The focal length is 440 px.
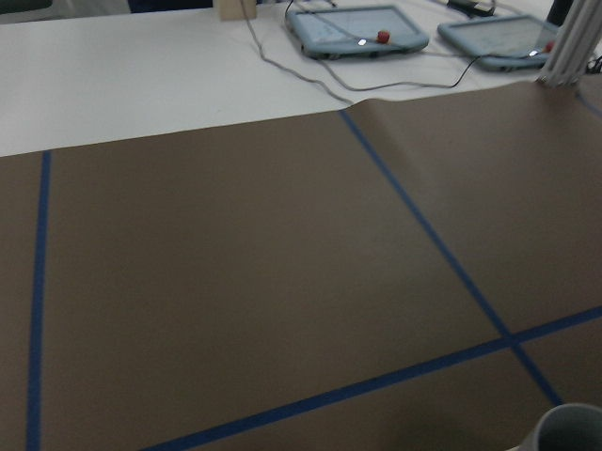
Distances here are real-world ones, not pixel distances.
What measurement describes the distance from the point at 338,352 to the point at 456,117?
427 mm

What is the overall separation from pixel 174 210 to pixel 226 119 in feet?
1.159

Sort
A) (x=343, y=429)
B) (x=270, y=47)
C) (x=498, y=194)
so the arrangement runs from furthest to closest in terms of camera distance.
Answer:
(x=270, y=47), (x=498, y=194), (x=343, y=429)

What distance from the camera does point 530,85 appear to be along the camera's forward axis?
2.375 feet

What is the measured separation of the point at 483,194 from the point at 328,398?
12.71 inches

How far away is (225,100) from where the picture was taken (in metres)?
0.837

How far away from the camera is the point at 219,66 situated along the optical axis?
3.045 ft

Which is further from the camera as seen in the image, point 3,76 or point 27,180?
point 3,76

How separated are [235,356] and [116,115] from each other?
582 millimetres

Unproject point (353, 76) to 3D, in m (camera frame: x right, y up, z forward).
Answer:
(0.110, 0.322, 0.929)

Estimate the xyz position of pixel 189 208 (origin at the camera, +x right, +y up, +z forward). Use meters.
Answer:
(-0.126, 0.022, 0.492)

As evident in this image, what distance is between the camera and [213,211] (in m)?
0.491

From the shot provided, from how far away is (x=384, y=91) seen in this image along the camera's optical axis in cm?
89.3

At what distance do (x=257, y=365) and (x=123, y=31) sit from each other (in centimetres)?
93.9

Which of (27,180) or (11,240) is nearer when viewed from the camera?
(11,240)

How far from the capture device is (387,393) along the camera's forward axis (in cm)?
36.0

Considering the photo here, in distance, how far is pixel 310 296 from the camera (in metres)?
0.420

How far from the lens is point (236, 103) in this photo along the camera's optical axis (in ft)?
2.727

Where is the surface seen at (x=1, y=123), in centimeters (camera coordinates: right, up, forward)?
(-51.5, 18.0, 74.7)

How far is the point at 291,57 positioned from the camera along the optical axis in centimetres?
97.4

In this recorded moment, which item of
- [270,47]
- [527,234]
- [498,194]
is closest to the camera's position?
[527,234]

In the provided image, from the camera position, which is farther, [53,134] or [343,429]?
[53,134]

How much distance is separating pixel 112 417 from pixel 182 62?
30.74 inches
